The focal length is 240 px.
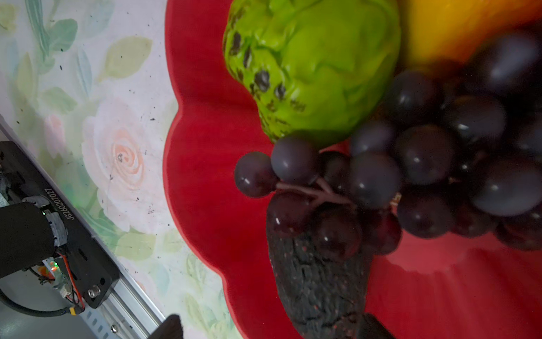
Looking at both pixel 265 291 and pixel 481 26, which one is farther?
pixel 265 291

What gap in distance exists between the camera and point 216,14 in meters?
0.121

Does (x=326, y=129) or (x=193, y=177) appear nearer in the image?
(x=326, y=129)

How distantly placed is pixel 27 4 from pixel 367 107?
30.7 cm

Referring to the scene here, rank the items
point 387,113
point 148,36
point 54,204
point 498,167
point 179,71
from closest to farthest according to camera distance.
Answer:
point 498,167, point 387,113, point 179,71, point 148,36, point 54,204

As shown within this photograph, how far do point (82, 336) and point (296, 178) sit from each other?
0.389 meters

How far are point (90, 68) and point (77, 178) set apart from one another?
0.104 m

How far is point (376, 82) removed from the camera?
0.287 feet

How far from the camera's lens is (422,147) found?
0.243ft

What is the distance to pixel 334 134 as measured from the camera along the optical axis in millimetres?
93

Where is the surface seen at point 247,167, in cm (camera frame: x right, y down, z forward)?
(-1.0, 0.0, 9.4)

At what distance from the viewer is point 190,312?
21.4cm

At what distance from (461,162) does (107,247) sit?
0.298 metres

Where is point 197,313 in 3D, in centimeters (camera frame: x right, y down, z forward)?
(-6.9, 12.7, 21.1)

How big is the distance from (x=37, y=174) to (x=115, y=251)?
4.96 inches

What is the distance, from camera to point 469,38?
0.086 m

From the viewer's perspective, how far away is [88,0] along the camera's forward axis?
19.7 cm

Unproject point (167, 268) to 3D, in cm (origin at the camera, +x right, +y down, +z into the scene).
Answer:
(-9.8, 8.8, 21.5)

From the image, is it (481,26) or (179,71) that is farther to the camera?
(179,71)

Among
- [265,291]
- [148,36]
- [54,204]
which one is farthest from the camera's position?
[54,204]

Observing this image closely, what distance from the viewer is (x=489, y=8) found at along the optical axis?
0.262 ft

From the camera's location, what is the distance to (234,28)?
0.090 m
